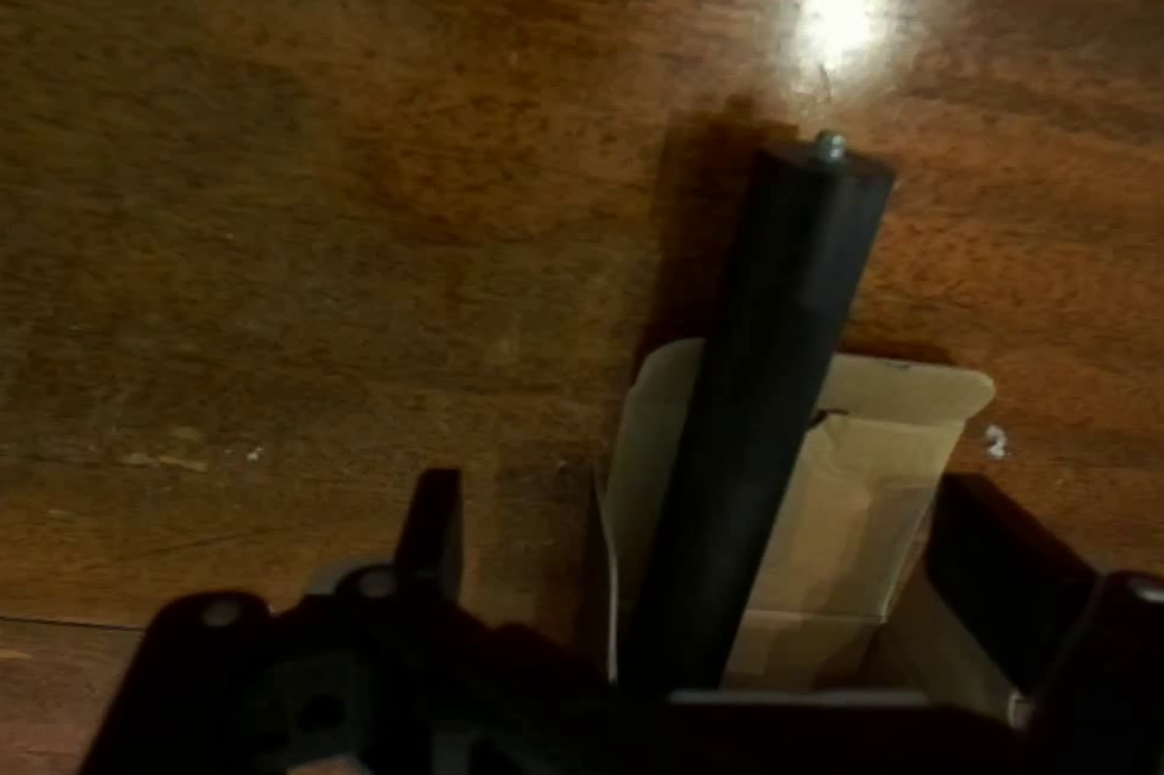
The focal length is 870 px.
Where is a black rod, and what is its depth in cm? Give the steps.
Position in the image: (758, 417)
Opposite edges: (689, 400), (804, 437)
Size in pixels = √((804 - 689)² + (437 - 400)²) = 121 px
Actual size ≈ 2.4 cm
Depth = focal length × actual size / size in pixels = 870 × 2.4 / 121 = 17.3 cm
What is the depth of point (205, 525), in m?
0.22
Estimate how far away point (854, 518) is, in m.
0.23
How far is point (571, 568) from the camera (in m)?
0.23
